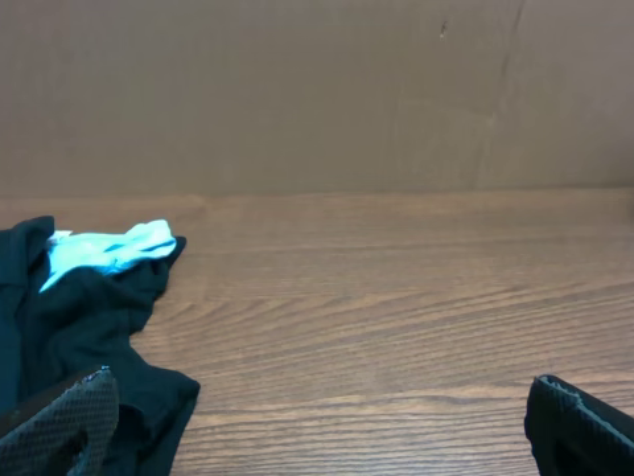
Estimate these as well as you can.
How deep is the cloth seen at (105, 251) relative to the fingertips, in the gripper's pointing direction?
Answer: Roughly 27.9 cm.
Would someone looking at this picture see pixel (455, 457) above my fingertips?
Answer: No.
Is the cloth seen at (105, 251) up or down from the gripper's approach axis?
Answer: It's down.
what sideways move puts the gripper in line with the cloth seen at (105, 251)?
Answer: Around 20.4 cm left.
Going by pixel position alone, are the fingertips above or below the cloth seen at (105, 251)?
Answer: In the photo, the fingertips are below the cloth seen at (105, 251).
